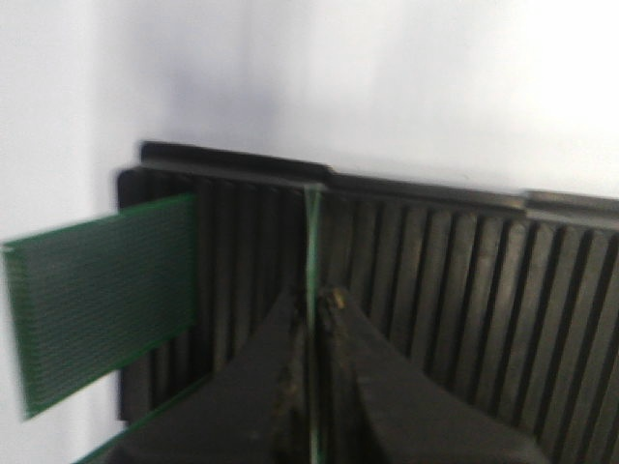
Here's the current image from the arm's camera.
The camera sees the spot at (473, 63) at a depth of 8.0in.
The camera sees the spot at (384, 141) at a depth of 8.4in.
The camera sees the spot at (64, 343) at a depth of 6.1in.
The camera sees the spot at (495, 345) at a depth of 7.4in.
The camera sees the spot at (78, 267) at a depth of 6.1in.
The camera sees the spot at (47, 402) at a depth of 6.1in.
